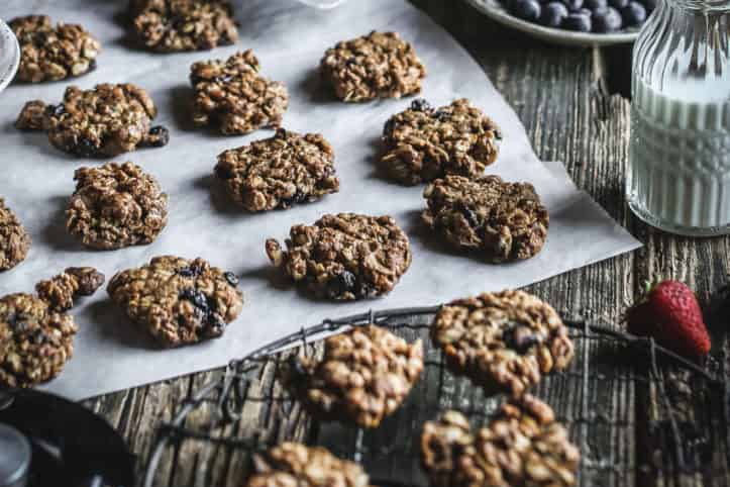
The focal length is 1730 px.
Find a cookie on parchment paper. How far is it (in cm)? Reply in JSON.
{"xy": [343, 256], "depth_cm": 90.8}
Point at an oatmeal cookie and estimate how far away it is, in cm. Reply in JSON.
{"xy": [503, 463], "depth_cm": 76.4}
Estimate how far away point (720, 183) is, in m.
0.92
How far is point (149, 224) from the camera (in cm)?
94.7
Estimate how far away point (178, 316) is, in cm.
86.9
